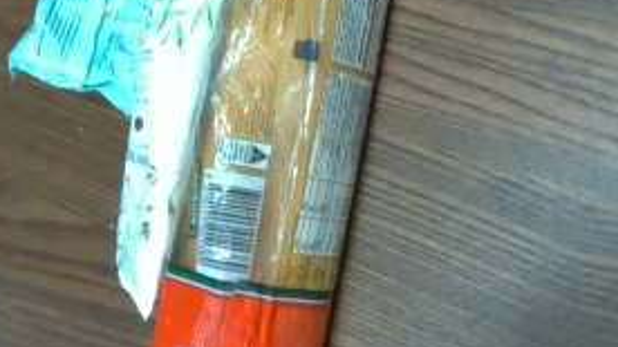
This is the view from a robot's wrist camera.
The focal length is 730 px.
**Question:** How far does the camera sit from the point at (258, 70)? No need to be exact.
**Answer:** about 31 cm

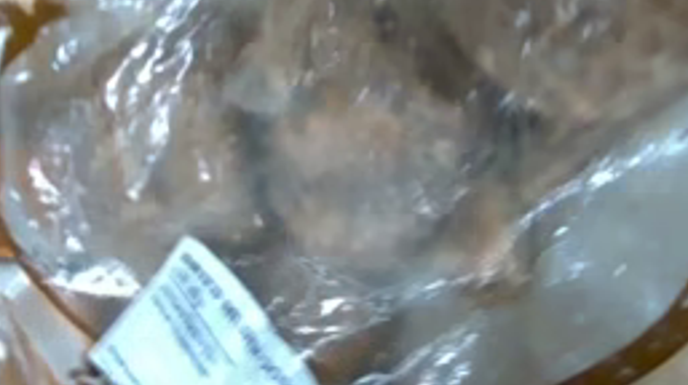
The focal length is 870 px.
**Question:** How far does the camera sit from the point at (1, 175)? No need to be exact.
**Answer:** about 17 cm

